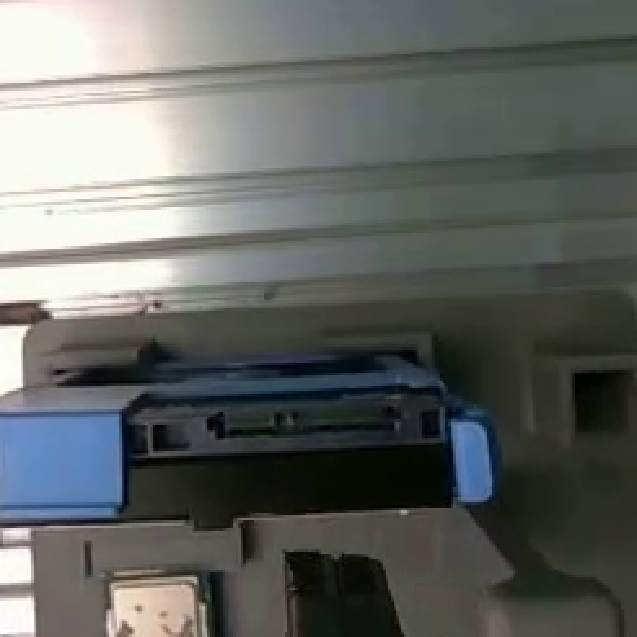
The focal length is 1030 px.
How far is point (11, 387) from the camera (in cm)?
36.9
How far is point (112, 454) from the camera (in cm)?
21.0
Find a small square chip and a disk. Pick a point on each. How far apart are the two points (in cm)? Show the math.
Small square chip: at (156, 622), depth: about 34.6 cm
Disk: at (278, 444), depth: about 21.3 cm
Gap across the image: about 9.9 cm
Depth gap = 34.6 - 21.3 = 13.3 cm
Straight-line distance = sqrt(gap across the image^2 + depth gap^2) = sqrt(9.9^2 + 13.3^2) = 16.6 cm
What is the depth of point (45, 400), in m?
0.230
